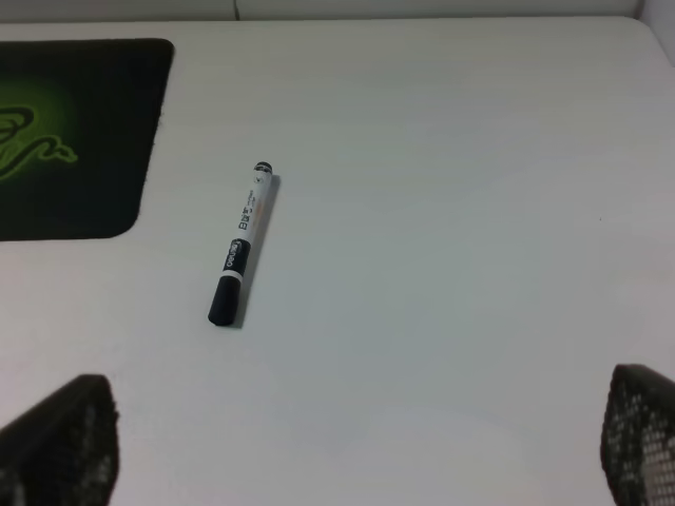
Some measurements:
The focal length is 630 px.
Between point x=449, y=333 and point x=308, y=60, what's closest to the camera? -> point x=449, y=333
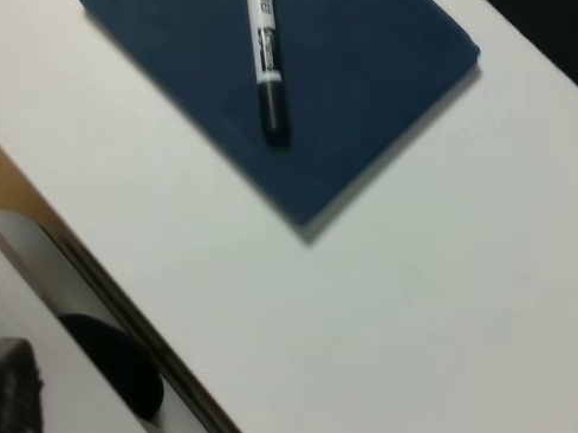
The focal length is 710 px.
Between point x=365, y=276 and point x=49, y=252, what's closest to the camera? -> point x=365, y=276
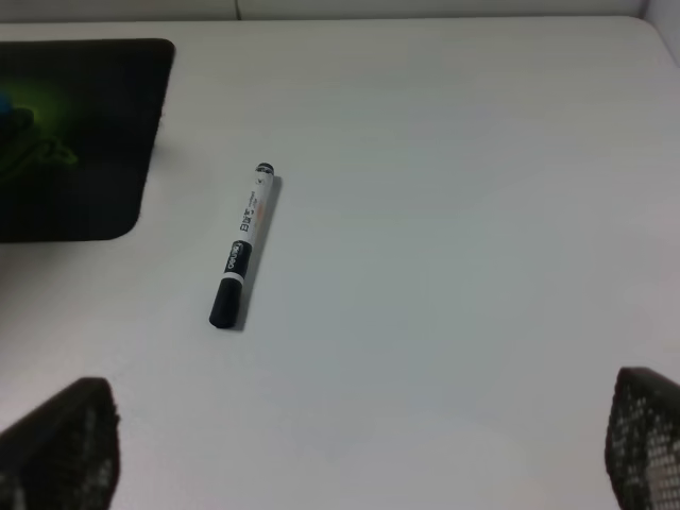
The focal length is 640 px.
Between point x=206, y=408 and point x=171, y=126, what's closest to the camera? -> point x=206, y=408
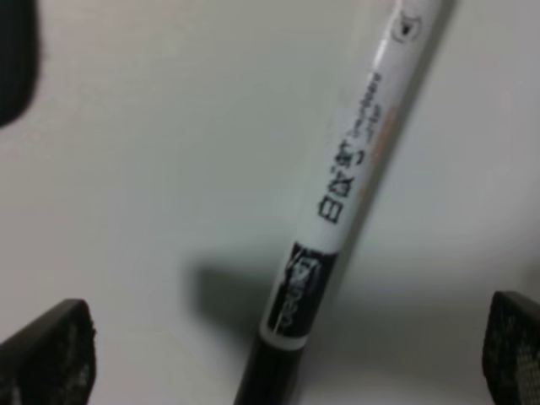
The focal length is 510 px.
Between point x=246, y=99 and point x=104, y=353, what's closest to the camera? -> point x=246, y=99
